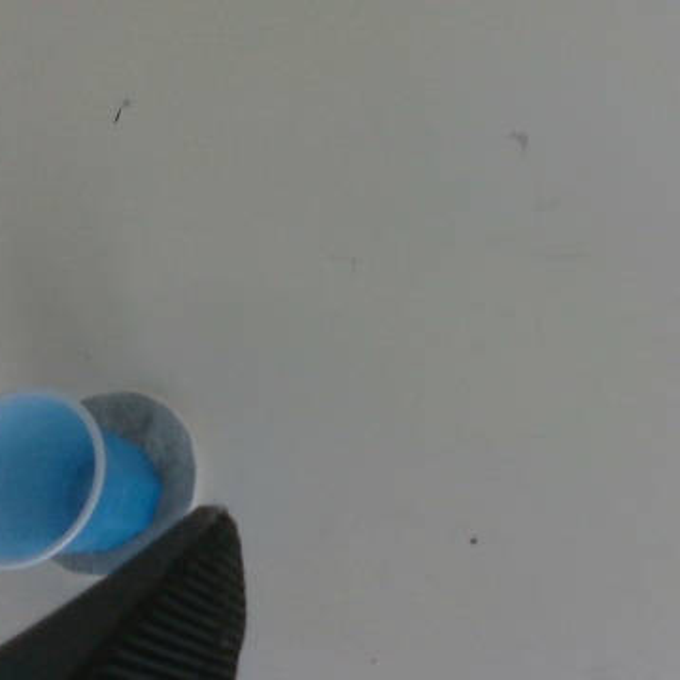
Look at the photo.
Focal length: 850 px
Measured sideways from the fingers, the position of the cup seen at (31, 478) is 199 millimetres to the left.
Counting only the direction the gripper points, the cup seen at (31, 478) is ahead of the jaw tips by 240 millimetres.
